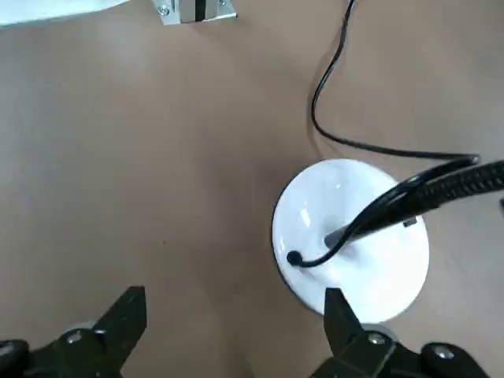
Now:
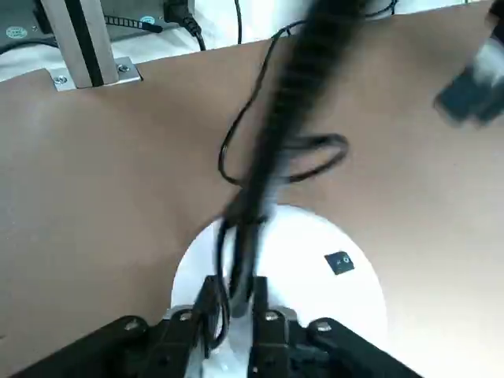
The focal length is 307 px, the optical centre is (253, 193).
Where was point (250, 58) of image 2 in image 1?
out of view
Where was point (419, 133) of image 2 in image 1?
[484, 99]
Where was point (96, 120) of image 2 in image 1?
[202, 59]
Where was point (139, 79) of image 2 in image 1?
[235, 16]
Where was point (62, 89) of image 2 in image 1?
[168, 22]
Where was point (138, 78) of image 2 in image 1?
[234, 14]
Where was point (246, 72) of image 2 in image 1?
[333, 16]
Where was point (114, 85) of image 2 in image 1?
[214, 21]
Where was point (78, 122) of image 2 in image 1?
[187, 60]
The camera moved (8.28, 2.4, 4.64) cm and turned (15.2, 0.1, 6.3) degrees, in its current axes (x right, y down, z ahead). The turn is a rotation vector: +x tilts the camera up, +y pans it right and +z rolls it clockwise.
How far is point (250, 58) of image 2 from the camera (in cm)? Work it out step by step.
In image 1: out of view, so can't triangulate
Depth by eye ≈ 36.9 cm
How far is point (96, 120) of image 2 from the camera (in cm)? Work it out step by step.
In image 1: (202, 59)
Lens distortion: small
Without the rotation = (202, 59) rotated by (-15.2, -0.1, -6.3) degrees = (196, 153)
Shift in x = 196 − 96 = 100 px
Pixels from centre = 196 − 253 = -57 px
Depth = (focal length × move right − pixels from centre × move ahead) / shift = (307 × 8.28 − (-57) × 4.64) / 100 = (2541.96 − (-264.48)) / 100 = 2806.44 / 100 = 28.1 cm
